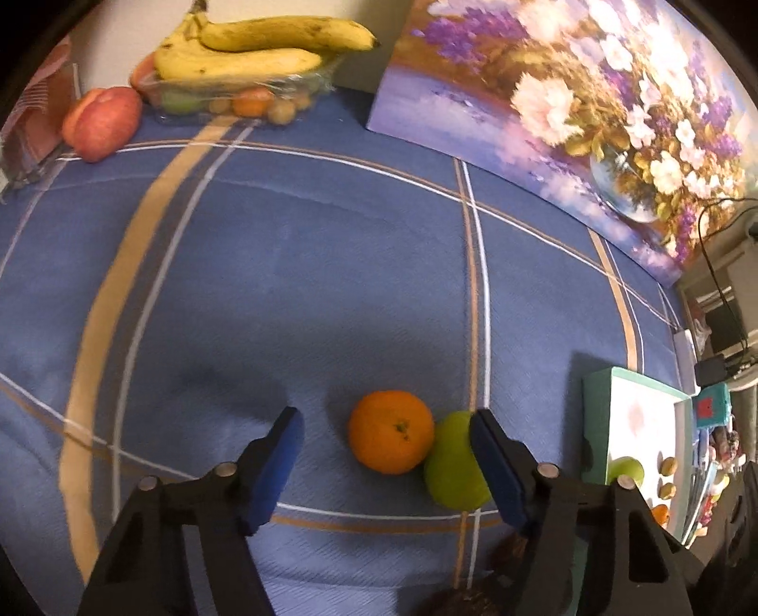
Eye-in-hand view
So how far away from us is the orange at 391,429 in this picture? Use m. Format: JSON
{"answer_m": 0.112}
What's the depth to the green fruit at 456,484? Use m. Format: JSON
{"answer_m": 0.110}
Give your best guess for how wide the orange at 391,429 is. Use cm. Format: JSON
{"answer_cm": 3.7}
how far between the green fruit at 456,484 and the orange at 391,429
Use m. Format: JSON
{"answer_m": 0.039}
